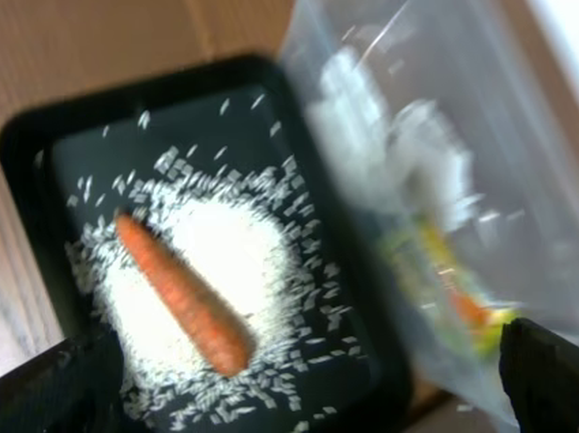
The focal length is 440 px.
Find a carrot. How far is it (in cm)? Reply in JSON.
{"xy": [209, 322], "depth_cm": 28.0}
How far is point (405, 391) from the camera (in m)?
0.31
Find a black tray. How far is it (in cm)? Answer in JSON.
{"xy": [60, 146], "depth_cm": 29.6}
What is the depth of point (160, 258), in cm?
28.8
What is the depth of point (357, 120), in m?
0.26
